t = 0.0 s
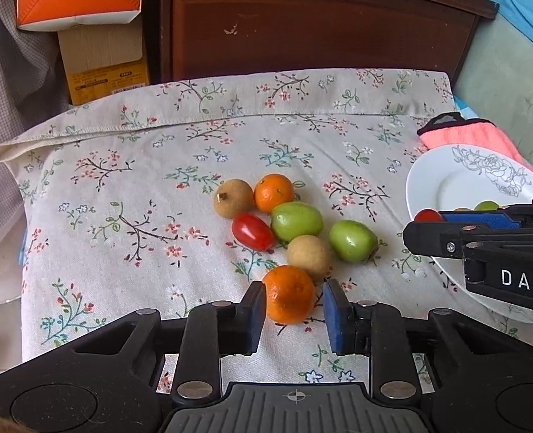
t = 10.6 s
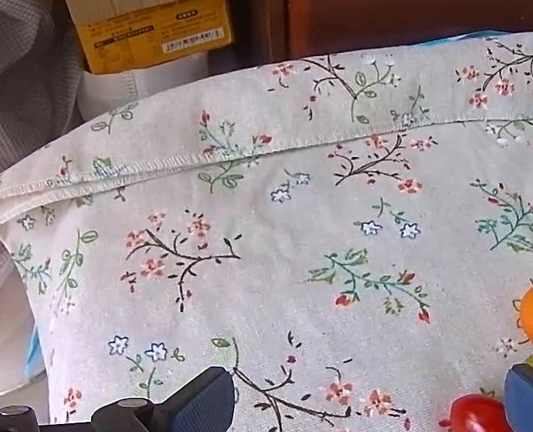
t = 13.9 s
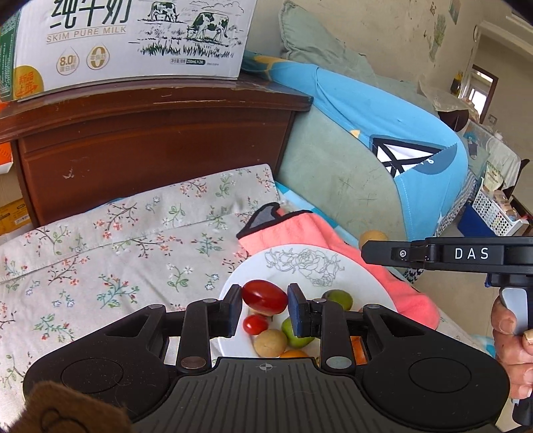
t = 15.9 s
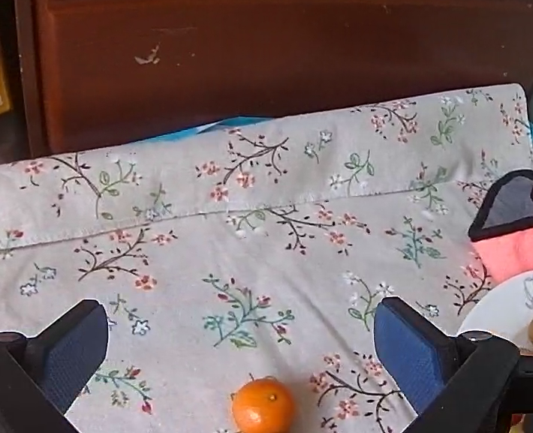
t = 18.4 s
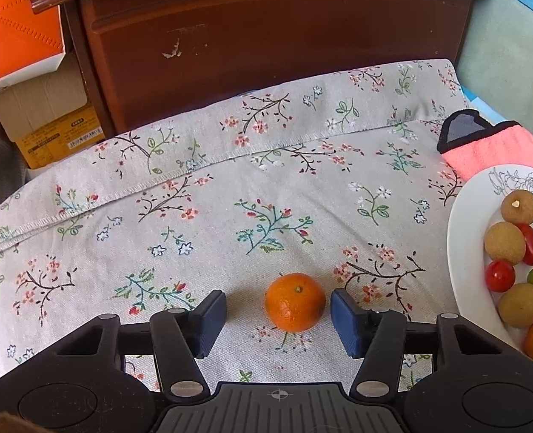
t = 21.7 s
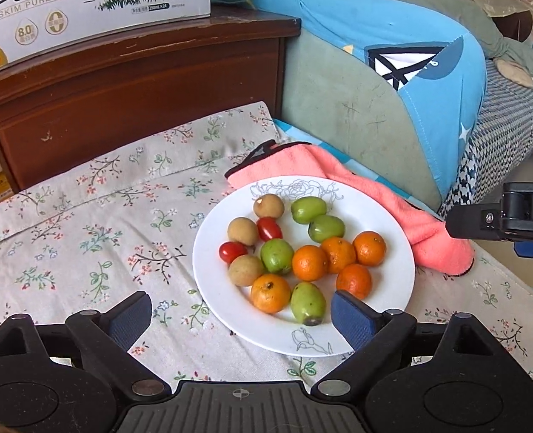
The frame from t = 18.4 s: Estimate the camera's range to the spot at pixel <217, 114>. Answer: Roughly 237 mm.
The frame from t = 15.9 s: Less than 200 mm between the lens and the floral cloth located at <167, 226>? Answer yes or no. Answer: No.
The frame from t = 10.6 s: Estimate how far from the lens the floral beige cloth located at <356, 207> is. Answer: Roughly 264 mm.
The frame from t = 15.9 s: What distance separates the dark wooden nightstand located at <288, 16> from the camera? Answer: Roughly 330 mm.
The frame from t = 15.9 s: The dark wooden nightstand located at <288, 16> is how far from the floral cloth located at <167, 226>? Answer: Roughly 149 mm.
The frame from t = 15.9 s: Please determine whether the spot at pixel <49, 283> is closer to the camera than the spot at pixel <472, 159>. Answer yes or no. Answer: Yes.
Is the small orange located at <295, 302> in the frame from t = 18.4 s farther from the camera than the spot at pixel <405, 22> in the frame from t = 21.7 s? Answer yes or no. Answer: No.
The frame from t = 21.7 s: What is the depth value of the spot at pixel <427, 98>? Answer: Roughly 330 mm.
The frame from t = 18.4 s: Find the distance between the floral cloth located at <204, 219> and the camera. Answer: Roughly 210 mm.
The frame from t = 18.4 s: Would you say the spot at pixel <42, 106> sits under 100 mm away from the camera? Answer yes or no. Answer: No.
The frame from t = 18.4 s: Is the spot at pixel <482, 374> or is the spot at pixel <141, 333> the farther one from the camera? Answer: The spot at pixel <141, 333>.
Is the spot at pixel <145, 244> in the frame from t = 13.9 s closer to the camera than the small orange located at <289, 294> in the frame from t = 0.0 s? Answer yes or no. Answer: No.
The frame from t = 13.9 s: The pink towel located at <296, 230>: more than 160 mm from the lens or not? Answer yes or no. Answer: Yes.
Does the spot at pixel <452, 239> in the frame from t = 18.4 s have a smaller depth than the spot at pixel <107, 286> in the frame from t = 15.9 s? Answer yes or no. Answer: Yes.
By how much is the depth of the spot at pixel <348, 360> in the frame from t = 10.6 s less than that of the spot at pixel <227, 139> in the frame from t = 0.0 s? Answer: 113 mm.
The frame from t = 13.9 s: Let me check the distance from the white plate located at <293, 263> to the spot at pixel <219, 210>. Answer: Roughly 142 mm.
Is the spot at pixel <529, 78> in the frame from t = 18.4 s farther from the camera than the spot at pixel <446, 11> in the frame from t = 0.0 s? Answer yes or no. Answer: No.
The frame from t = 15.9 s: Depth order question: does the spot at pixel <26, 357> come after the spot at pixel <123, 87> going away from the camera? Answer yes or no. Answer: No.
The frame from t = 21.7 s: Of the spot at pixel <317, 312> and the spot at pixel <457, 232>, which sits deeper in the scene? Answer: The spot at pixel <317, 312>.
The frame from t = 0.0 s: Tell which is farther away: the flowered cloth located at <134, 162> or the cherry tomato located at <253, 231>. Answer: The flowered cloth.
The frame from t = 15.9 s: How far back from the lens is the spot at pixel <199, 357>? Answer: Roughly 278 mm.
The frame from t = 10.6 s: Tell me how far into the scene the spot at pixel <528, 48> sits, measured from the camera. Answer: Roughly 287 mm.
